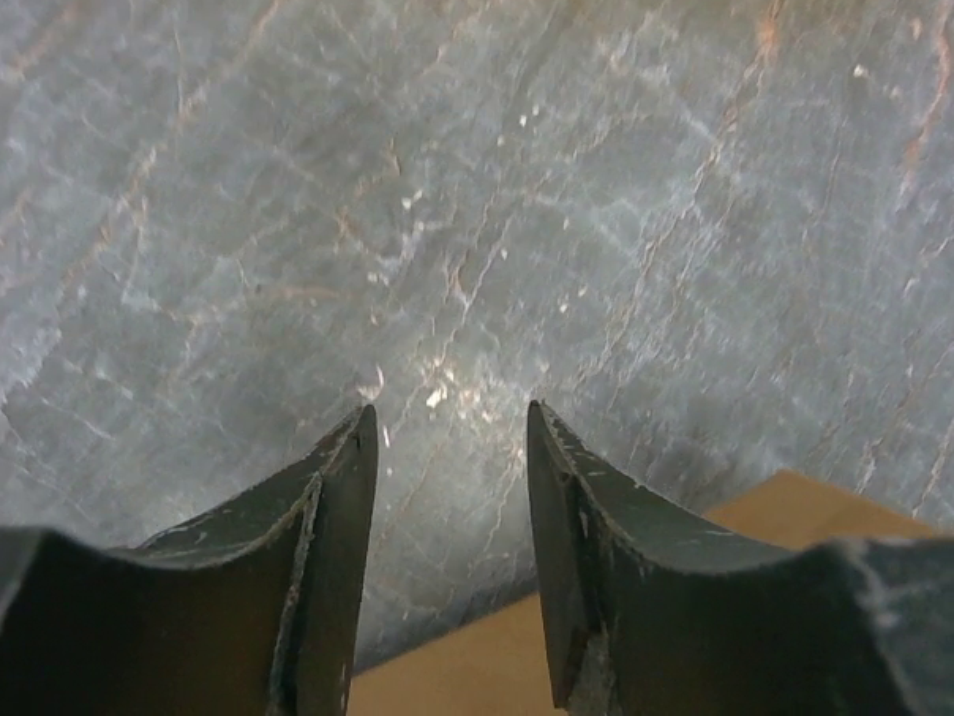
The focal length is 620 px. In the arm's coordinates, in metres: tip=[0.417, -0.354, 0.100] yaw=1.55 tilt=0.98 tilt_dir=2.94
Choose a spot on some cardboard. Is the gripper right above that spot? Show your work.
Cardboard: at (482, 669)
Going straight down, the gripper lands at: (393, 410)
Offset right in the image: about 0.027 m
Offset up in the image: about -0.086 m
Image right, in the arm's axes = (cos(yaw), sin(yaw)) = (cos(1.55), sin(1.55)) = (0.021, 1.000)
Image up, in the arm's axes = (-sin(yaw), cos(yaw)) = (-1.000, 0.021)
Move = offset right * image right + offset up * image up = 0.027 * (0.021, 1.000) + (-0.086) * (-1.000, 0.021) = (0.087, 0.025) m
New position = tip + move = (0.417, -0.354) + (0.087, 0.025) = (0.504, -0.329) m
Distance to move = sqrt(0.087^2 + 0.025^2) = 0.091 m
Lined up (within 0.02 m)? 0.091 >= 0.02, so no
